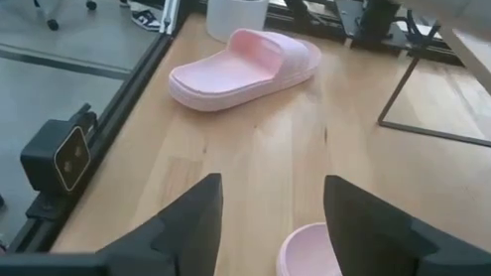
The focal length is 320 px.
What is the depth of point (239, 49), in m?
0.449
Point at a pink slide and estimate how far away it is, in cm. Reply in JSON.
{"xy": [267, 61], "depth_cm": 43.3}
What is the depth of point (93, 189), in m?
0.293
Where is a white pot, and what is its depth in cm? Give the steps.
Position in the image: (233, 13)
Opposite edges: (208, 9), (265, 13)
Size in pixels = √((265 - 208)² + (13 - 9)²) = 57 px
True size ≈ 9.4 cm
Depth = focal length · true size / size in pixels = 320 · 9.4 / 57 = 52.8 cm
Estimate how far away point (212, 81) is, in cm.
39.2
